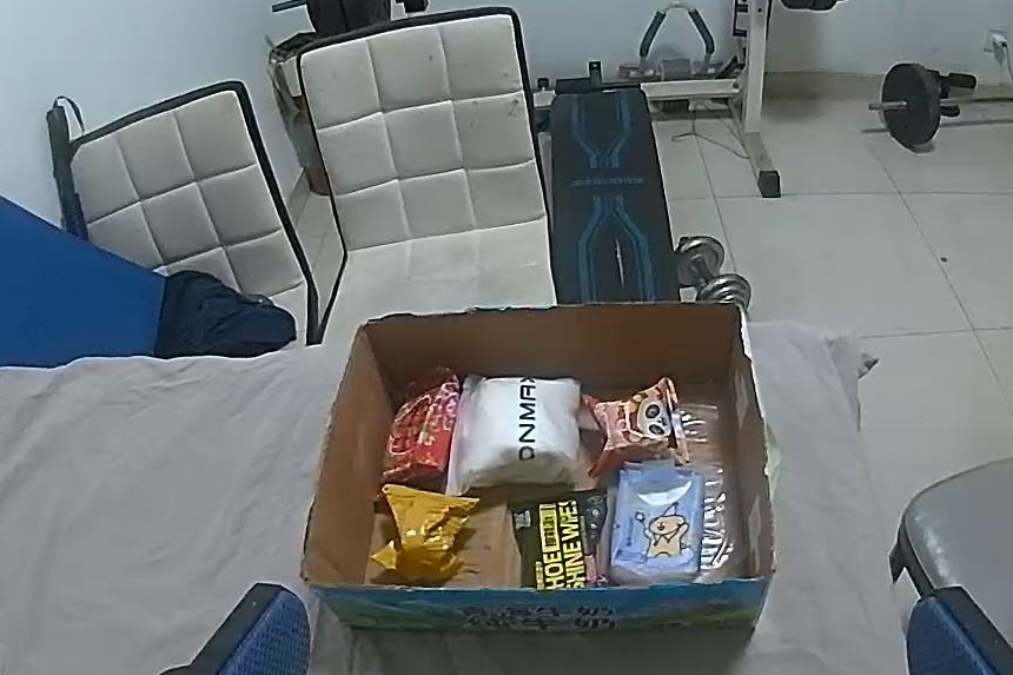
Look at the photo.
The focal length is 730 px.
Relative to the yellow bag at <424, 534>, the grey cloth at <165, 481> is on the left in the image.
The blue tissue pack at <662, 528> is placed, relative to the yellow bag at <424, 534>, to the right in this shot.
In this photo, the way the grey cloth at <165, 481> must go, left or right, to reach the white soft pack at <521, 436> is right.
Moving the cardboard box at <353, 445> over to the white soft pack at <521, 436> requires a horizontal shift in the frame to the right.
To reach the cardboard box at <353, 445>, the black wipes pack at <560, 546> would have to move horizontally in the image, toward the left.
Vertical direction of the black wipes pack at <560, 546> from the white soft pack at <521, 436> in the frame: down
